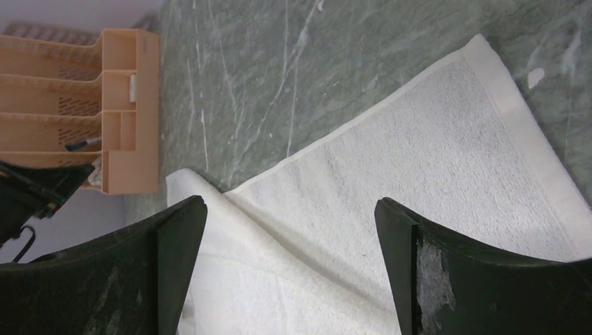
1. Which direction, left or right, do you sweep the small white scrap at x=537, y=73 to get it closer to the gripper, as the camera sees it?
Left.
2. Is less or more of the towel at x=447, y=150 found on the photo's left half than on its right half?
Less.
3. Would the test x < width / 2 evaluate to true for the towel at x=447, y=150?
No.
